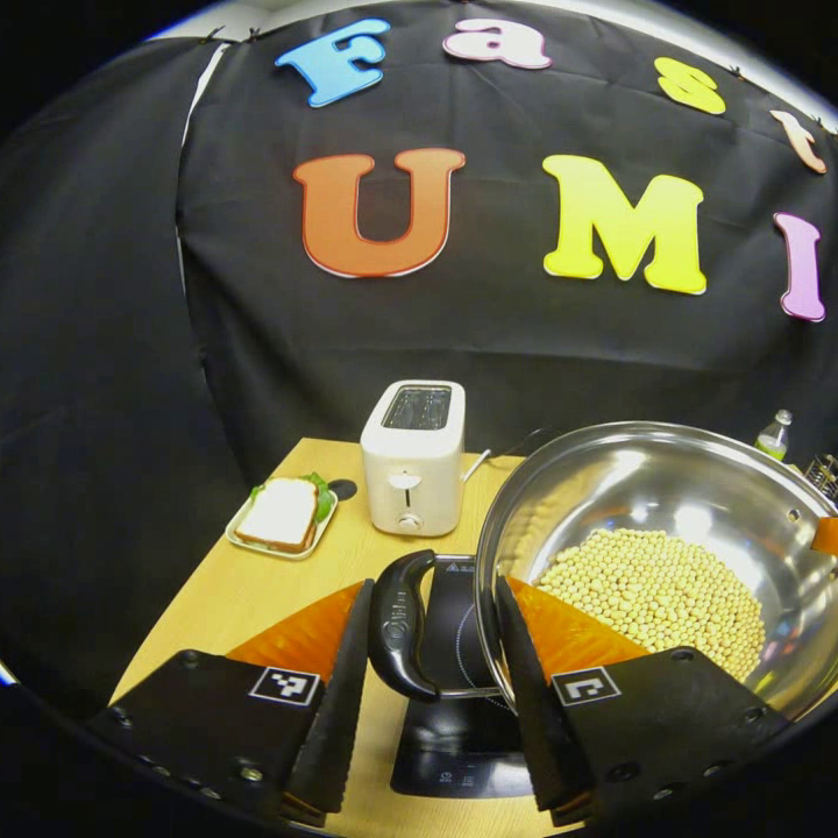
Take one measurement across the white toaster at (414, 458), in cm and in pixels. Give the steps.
True span ≈ 11.3 cm
Opposite edges: (363, 462), (462, 456)
Span in the image = √((462 - 363)² + (462 - 456)²) = 99 px
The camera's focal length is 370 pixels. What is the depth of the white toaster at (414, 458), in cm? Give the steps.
Depth = focal length × true span / span in the image = 370 × 11.3 / 99 = 42.2 cm
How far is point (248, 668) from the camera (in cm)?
6.3
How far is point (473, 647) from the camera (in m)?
0.29
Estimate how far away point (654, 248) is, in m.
0.56
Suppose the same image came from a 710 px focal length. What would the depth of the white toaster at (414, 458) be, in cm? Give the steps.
Depth = focal length × true span / span in the image = 710 × 11.3 / 99 = 81.0 cm
